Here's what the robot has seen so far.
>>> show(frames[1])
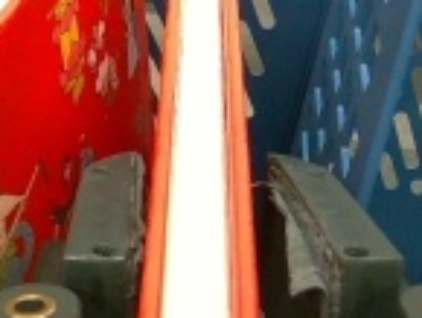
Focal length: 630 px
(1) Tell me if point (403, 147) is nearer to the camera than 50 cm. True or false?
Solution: True.
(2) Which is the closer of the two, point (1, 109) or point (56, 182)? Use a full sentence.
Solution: Between point (56, 182) and point (1, 109), the nearer to the camera turns out to be point (1, 109).
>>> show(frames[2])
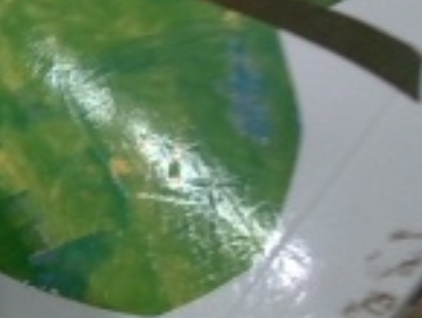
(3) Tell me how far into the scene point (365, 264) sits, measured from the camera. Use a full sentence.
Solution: In this image, the depth of point (365, 264) is roughly 7.3 cm.
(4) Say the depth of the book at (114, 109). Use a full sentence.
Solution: By my estimate, the book at (114, 109) is 8.4 cm from the camera.
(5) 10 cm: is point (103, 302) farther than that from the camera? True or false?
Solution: False.
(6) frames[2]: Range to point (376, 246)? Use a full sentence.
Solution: From the lens, point (376, 246) is about 7.3 cm away.
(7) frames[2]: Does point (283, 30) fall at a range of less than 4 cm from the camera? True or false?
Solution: False.
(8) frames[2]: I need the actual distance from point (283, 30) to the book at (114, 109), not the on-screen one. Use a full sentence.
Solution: The direct distance between point (283, 30) and the book at (114, 109) works out to 2.4 cm.
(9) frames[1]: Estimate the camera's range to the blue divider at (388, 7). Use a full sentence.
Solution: The distance from the camera to the blue divider at (388, 7) is 13.7 cm.
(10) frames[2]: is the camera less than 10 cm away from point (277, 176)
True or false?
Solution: True.
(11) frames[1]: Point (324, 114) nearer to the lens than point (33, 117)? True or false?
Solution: False.
